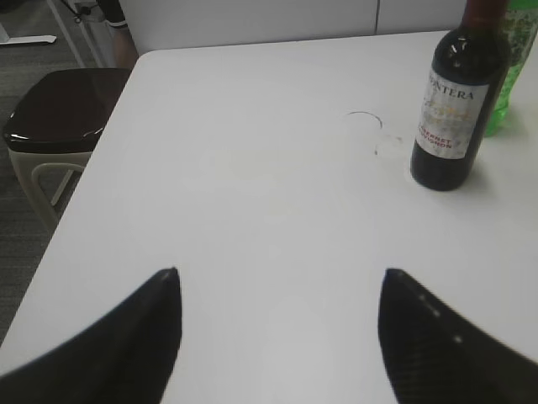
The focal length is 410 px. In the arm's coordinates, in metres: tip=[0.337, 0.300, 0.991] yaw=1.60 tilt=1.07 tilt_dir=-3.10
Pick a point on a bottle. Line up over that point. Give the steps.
Bottle: at (472, 56)
Going straight down, the gripper lands: below the picture
Error right in the picture ≈ 0.152 m
Error up in the picture ≈ 0.240 m
Picture right, in the arm's axes = (cos(yaw), sin(yaw)) = (cos(1.60), sin(1.60)) = (-0.029, 1.000)
Picture up, in the arm's axes = (-sin(yaw), cos(yaw)) = (-1.000, -0.029)
Move = error right × picture right + error up × picture up = 0.152 × (-0.029, 1.000) + 0.240 × (-1.000, -0.029) = (-0.244, 0.145) m
Goal = tip + move = (0.337, 0.300) + (-0.244, 0.145) = (0.093, 0.445) m
Distance to move = √((-0.244)² + 0.145²) = 0.284 m
Lined up already (within 0.02 m)? 0.284 ≥ 0.02, so no
